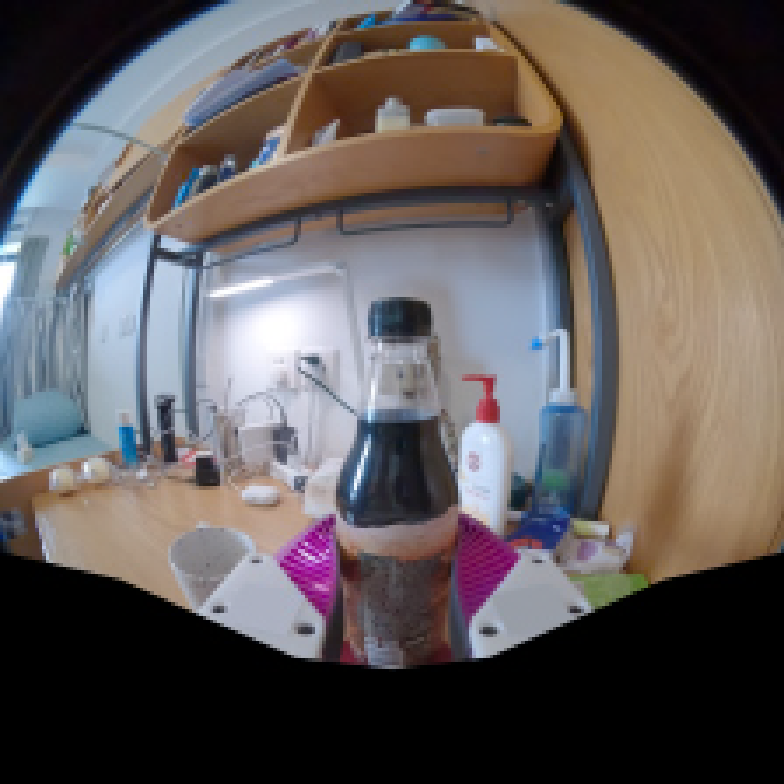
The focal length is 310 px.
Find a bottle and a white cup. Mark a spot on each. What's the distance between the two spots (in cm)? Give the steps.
Bottle: pixel (397, 495), depth ≈ 9.3 cm
White cup: pixel (204, 558), depth ≈ 20.8 cm
Offset in the image plane ≈ 21.4 cm
Depth offset = 20.8 - 9.3 = 11.5 cm
Total distance = √(offset in the image plane² + depth offset²) = √(21.4² + 11.5²) = 24.3 cm
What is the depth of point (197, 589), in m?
0.149
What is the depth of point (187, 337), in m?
0.685
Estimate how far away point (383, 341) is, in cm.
10.0
